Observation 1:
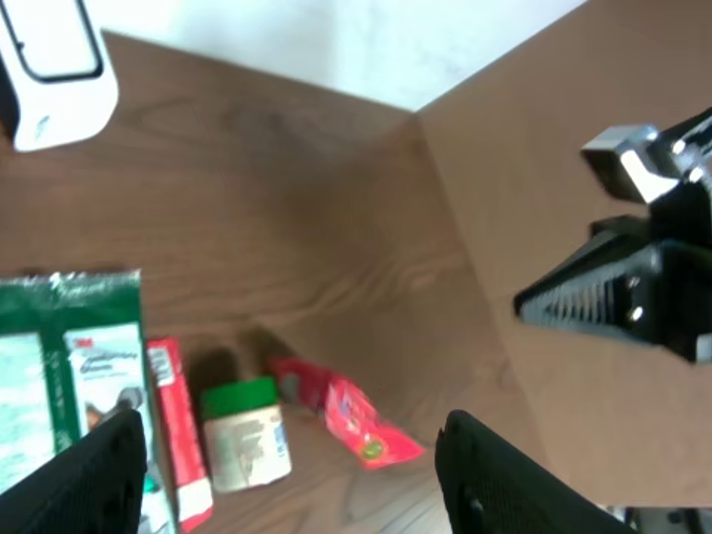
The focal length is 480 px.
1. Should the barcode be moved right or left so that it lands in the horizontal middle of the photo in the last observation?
right
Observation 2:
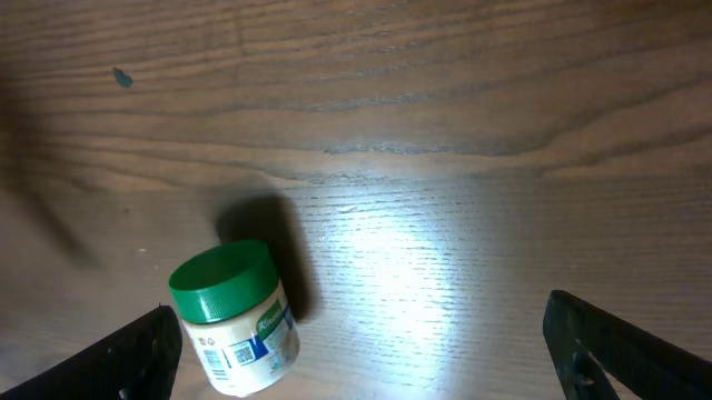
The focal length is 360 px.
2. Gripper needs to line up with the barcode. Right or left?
left
